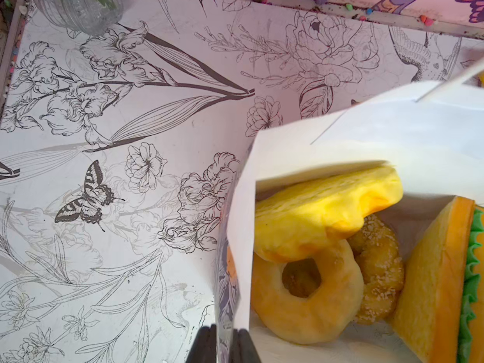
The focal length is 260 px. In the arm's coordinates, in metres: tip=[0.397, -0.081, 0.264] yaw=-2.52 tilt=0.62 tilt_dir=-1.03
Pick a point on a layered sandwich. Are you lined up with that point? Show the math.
Layered sandwich: at (445, 287)
Going straight down, the gripper lands at: (217, 266)
Offset right in the image ≈ 0.159 m
Offset up in the image ≈ 0.002 m
Image right, in the arm's axes = (cos(yaw), sin(yaw)) = (cos(-2.52), sin(-2.52)) = (-0.813, -0.582)
Image up, in the arm's axes = (-sin(yaw), cos(yaw)) = (0.582, -0.813)
Move = offset right × image right + offset up × image up = 0.159 × (-0.813, -0.582) + 0.002 × (0.582, -0.813) = (-0.128, -0.094) m
Goal = tip + move = (0.397, -0.081) + (-0.128, -0.094) = (0.269, -0.175) m
Length of the move = √((-0.128)² + (-0.094)²) = 0.159 m
Lined up (within 0.02 m)? 0.159 ≥ 0.02, so no
